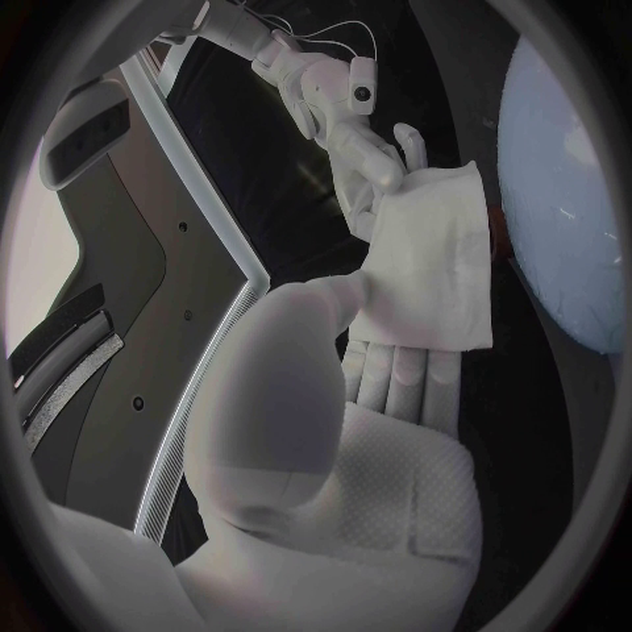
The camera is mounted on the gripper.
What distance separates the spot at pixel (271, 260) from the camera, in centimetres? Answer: 154.8cm
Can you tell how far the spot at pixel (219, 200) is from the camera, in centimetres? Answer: 122.4cm
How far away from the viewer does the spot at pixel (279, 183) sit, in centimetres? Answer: 107.5cm
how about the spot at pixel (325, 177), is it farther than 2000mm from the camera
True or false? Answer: False
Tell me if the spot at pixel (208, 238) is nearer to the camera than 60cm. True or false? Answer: False
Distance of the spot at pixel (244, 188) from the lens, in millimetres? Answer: 1170mm
